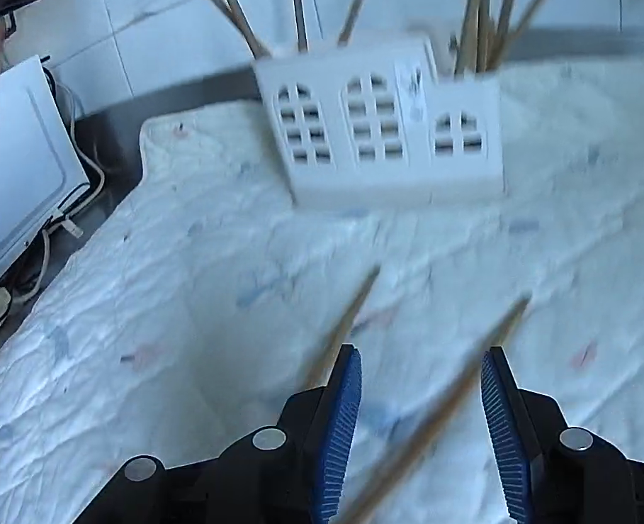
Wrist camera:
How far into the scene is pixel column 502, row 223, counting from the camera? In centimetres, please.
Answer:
30.8 centimetres
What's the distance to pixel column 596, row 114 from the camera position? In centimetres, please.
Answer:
35.9 centimetres
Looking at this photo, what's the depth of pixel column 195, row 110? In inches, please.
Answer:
21.2 inches
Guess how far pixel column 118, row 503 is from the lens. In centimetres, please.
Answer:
6.5 centimetres
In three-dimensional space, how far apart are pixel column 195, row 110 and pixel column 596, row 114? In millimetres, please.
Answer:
482 millimetres
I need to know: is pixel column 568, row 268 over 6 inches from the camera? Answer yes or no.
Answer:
yes
